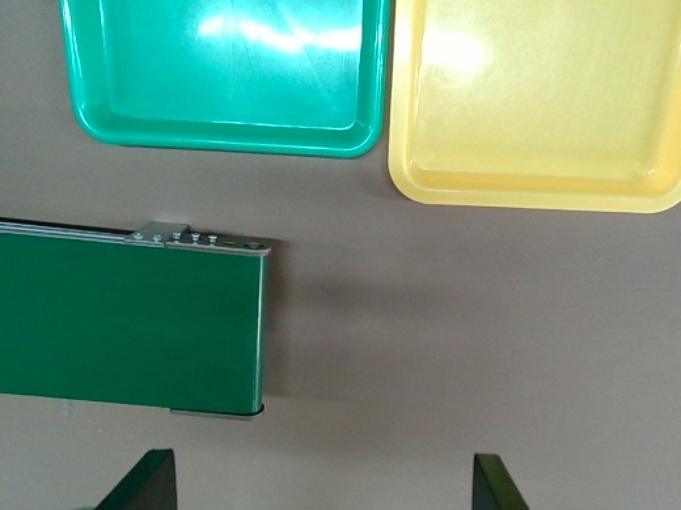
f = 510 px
- Relative to where the hand is now, is the yellow tray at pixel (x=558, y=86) left or right?
[A] right [B] left
- [A]
- Along the approach axis, how far is the yellow tray ahead of the jaws?
[A] 28 centimeters [B] 7 centimeters [C] 4 centimeters [D] 14 centimeters
- [A]
